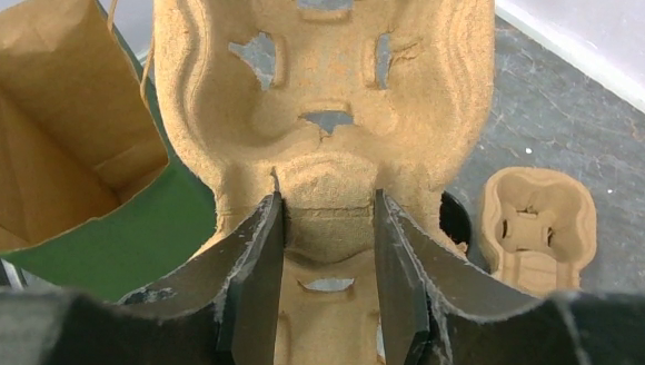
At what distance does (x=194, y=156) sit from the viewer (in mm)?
148

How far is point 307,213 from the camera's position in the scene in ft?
0.492

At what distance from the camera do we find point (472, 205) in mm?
545

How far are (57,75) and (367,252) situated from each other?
0.380 meters

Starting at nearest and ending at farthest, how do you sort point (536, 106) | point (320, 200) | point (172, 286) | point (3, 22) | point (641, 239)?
point (172, 286)
point (320, 200)
point (3, 22)
point (641, 239)
point (536, 106)

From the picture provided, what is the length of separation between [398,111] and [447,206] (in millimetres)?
283

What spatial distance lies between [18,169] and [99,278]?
113mm

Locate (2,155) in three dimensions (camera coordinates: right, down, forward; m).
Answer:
(-0.233, -0.020, 0.354)

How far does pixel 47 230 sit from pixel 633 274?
544 millimetres

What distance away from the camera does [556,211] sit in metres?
0.488

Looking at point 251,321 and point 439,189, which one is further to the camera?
point 439,189

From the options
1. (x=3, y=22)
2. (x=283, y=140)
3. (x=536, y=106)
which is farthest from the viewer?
(x=536, y=106)

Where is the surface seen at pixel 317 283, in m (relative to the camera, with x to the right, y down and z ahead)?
(-0.002, 0.038, 0.184)

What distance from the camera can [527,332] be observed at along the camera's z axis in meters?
0.041

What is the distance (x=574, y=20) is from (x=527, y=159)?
0.212 meters

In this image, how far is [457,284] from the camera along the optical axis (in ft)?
0.265

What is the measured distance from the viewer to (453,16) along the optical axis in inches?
5.69

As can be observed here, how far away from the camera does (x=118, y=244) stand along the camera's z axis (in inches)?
12.34

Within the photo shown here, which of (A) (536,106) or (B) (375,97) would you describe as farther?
(A) (536,106)

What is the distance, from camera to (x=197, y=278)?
0.085 metres

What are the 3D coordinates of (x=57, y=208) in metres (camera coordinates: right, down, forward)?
(-0.215, 0.021, 0.396)

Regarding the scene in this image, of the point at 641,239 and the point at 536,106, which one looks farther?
the point at 536,106

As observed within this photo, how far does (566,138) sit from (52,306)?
630 mm
